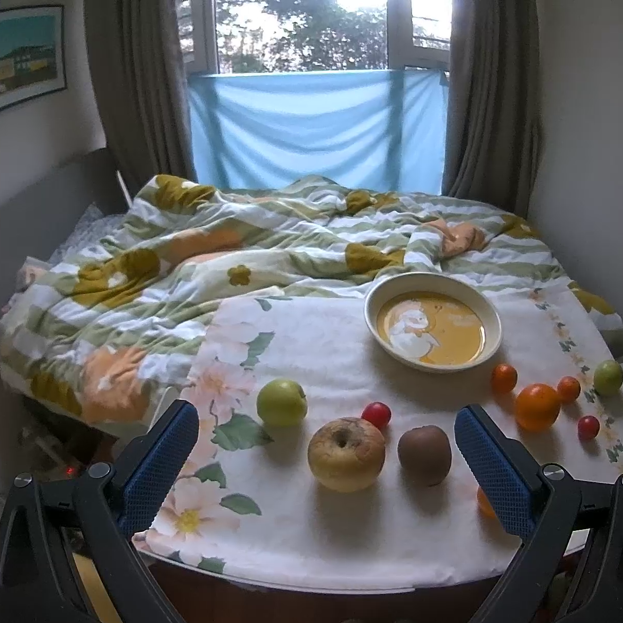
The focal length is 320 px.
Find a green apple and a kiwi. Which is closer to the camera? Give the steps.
Green apple: pixel (280, 403), depth ≈ 31.3 cm
Kiwi: pixel (423, 449), depth ≈ 27.3 cm
Comparison: 27.3 < 31.3
Answer: kiwi
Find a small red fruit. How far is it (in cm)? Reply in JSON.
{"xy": [377, 414], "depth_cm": 32.3}
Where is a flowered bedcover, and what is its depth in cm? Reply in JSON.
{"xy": [108, 331], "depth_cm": 72.1}
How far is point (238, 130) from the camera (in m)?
1.382
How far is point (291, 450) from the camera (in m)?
0.316
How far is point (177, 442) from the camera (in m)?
0.092
